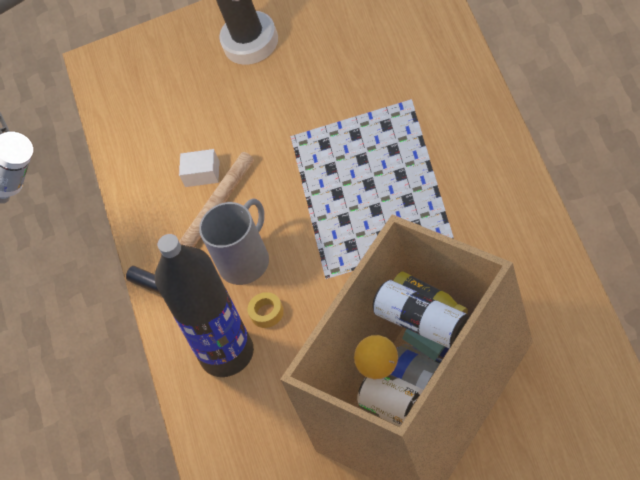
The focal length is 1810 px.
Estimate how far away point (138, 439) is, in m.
3.627
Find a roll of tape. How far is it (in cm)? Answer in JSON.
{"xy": [261, 302], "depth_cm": 282.5}
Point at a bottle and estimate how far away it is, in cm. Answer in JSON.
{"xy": [202, 308], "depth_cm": 262.0}
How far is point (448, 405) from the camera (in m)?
2.497
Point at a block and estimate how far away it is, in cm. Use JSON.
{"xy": [199, 168], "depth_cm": 296.9}
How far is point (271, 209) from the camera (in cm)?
293.4
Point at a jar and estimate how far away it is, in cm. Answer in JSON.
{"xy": [388, 398], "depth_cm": 254.7}
